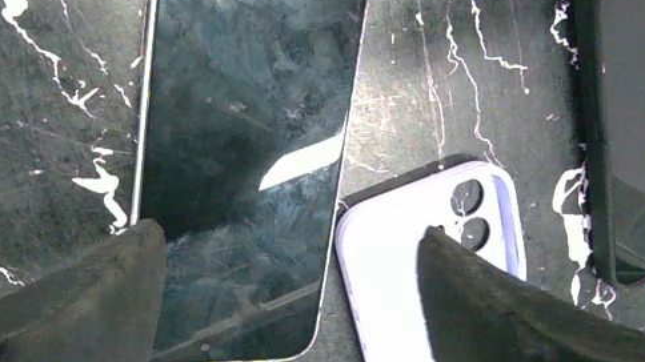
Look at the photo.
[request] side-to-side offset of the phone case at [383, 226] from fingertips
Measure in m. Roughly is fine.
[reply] right by 0.04 m
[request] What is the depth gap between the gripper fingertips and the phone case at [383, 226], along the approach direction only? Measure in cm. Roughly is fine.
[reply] 4 cm
